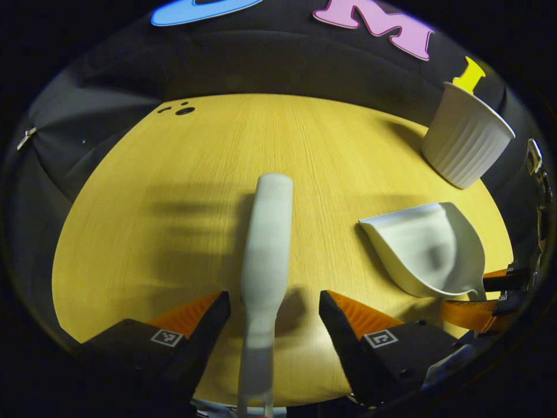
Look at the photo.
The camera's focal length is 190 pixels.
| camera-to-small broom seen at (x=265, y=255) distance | 12 cm |
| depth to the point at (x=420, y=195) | 25 cm |
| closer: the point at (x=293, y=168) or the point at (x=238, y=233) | The point at (x=238, y=233) |
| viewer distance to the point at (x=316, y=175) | 25 cm |
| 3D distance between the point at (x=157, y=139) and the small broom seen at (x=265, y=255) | 35 cm |
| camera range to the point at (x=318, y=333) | 13 cm |
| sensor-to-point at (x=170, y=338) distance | 5 cm |
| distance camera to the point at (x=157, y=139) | 29 cm |
